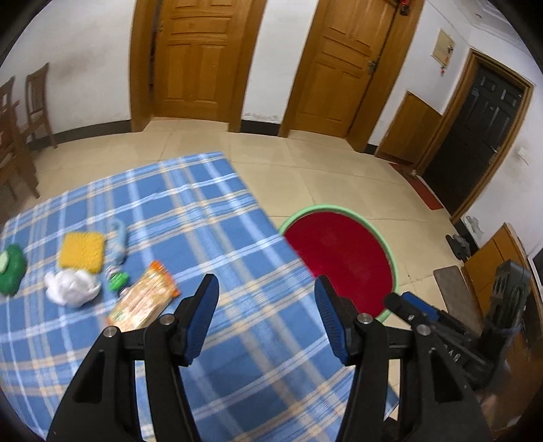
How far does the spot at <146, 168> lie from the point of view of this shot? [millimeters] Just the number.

346

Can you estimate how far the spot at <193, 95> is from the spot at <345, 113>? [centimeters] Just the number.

157.2

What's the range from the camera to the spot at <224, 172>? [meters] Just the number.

0.382

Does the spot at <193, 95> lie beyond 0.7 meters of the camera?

yes

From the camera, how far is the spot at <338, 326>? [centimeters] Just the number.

7.6

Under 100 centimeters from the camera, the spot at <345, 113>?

no

